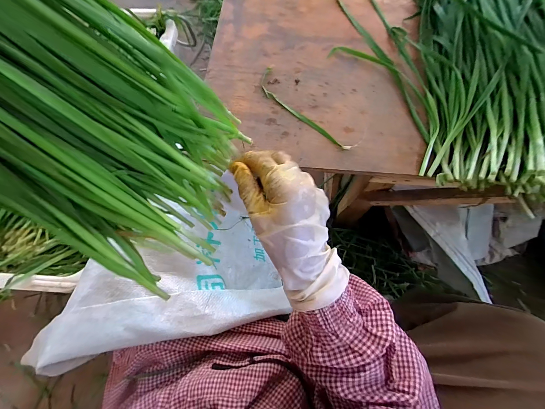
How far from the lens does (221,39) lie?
0.452m

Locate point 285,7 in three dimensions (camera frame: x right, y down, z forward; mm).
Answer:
(24, -369, 466)

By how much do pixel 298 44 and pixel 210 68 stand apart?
0.160 m

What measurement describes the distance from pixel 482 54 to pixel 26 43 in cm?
49.0

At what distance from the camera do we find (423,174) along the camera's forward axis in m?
0.346

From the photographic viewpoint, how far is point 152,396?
11.87 inches

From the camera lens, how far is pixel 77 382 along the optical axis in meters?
0.669

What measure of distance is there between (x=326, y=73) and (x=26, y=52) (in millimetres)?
389

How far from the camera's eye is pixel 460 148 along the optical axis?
0.339 m

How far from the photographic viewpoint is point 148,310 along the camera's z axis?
1.038 ft

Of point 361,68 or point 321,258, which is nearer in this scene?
point 321,258

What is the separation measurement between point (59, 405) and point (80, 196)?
84.2 cm

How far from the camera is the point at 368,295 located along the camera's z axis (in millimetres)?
258

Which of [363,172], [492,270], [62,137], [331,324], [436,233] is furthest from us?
[492,270]

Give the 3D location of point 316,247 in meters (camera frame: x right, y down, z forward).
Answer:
(0.038, 0.037, 0.212)

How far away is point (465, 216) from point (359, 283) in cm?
46.8

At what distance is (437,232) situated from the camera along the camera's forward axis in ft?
1.461

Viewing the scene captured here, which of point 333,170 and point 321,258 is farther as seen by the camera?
point 333,170

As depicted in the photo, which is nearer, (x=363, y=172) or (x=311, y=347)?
(x=311, y=347)

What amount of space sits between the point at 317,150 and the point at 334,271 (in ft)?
0.699

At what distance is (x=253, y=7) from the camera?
0.471 meters

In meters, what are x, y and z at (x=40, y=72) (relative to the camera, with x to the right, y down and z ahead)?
(-0.117, -0.066, 0.124)

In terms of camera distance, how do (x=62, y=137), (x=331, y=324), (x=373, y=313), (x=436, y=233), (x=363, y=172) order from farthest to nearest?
1. (x=436, y=233)
2. (x=363, y=172)
3. (x=373, y=313)
4. (x=331, y=324)
5. (x=62, y=137)
